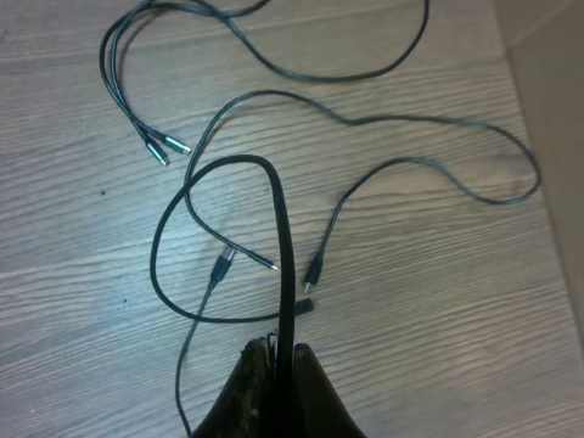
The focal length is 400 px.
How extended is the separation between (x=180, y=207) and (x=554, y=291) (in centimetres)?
45.8

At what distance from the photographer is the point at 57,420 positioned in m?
0.395

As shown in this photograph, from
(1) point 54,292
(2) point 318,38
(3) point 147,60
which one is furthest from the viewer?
(2) point 318,38

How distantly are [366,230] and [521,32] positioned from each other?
30.3 cm

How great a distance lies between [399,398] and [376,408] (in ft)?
0.095

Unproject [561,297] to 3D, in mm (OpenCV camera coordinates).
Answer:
(333, 97, 487)

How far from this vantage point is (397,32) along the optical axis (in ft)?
1.556

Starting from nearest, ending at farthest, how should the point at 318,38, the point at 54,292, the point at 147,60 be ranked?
the point at 54,292 < the point at 147,60 < the point at 318,38

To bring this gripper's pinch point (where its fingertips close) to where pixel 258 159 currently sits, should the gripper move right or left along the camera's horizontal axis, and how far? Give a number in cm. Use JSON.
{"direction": "left", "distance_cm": 3.6}

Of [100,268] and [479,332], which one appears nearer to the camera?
[100,268]

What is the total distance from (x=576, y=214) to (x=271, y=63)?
15.43 inches

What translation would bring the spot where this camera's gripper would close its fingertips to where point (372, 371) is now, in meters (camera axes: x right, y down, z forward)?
(0.092, 0.138, 0.352)

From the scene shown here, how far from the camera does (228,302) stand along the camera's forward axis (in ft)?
1.400

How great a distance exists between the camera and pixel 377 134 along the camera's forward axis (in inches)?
18.23

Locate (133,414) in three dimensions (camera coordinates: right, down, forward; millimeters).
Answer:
(-165, 203, 407)

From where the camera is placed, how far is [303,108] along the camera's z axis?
1.480ft

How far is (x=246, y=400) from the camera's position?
0.064m

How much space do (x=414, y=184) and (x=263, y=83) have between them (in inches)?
8.29

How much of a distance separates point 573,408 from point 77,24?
726mm

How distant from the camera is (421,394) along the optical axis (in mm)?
454

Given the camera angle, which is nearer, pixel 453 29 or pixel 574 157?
pixel 574 157

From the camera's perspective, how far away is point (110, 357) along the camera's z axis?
0.406m

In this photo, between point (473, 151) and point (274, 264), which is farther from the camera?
point (473, 151)

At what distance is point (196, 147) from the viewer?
42.7cm

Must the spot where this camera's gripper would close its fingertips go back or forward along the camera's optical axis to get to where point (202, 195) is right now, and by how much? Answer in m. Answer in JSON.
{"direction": "forward", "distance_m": 0.334}

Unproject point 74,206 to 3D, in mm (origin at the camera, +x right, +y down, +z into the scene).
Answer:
(-227, -13, 408)

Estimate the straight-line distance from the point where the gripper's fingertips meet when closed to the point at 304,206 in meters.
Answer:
0.354
